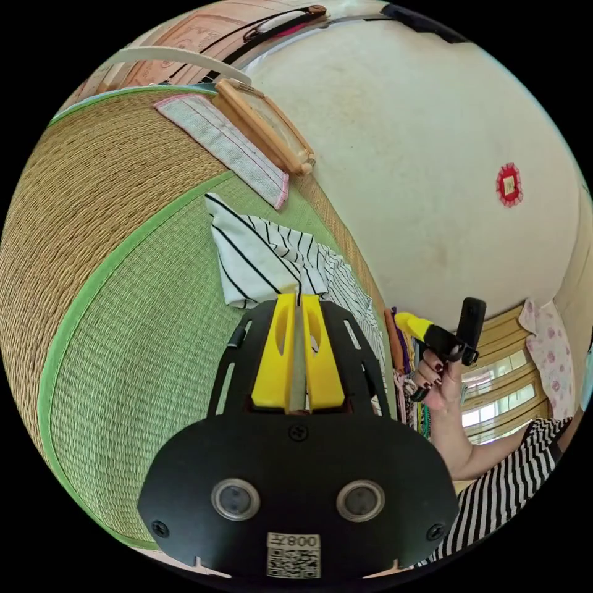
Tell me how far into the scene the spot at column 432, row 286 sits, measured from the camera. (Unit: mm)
The spot at column 432, row 286 sits about 1398 millimeters away.
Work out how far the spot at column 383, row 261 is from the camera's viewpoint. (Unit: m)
I'd say 1.306 meters.
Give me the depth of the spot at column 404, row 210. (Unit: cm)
Approximately 92.3 centimeters.
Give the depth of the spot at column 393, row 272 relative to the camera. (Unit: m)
The depth is 1.371 meters.
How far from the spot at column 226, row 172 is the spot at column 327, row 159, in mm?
Somewhere around 770 millimeters.
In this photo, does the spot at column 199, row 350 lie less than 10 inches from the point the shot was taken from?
Yes.
